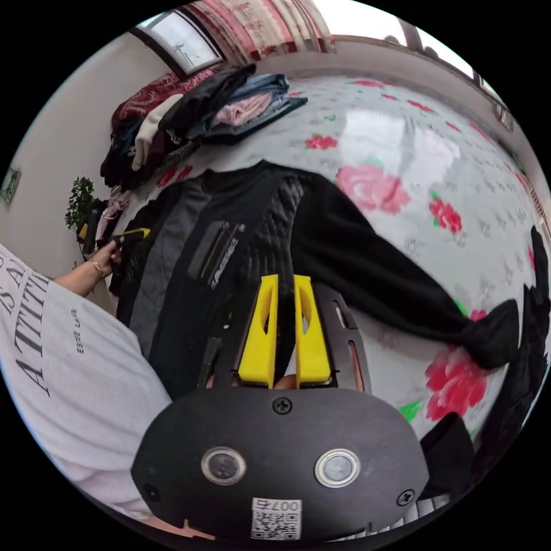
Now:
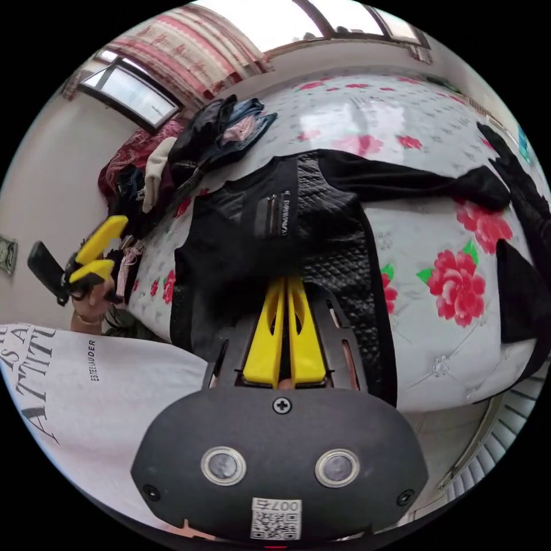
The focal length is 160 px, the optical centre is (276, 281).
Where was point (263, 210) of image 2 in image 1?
[208, 240]
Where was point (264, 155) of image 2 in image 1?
[258, 151]
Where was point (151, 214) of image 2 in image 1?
[140, 172]
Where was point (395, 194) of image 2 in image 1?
[365, 307]
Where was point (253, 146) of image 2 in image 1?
[255, 132]
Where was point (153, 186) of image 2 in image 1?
[143, 147]
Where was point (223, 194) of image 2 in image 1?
[196, 186]
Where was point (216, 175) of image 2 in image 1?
[207, 153]
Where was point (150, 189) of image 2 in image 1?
[140, 150]
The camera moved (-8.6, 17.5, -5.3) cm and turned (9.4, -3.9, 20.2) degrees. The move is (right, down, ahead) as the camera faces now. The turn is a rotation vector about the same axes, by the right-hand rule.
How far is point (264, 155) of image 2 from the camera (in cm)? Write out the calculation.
In image 1: (258, 151)
Lens distortion: too large to triangulate
Depth by eye ≈ 43.9 cm
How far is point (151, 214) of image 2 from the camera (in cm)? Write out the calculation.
In image 1: (140, 172)
Lens distortion: too large to triangulate
Depth by eye ≈ 66.4 cm
